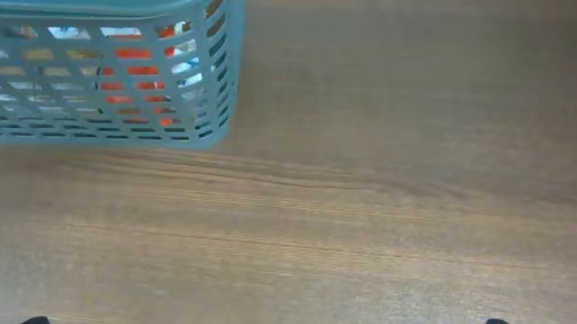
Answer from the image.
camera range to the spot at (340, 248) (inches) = 18.3
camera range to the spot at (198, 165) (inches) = 19.8
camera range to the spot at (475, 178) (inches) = 19.7
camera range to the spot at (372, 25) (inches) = 23.3
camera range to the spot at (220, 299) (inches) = 17.3
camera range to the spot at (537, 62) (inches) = 22.4
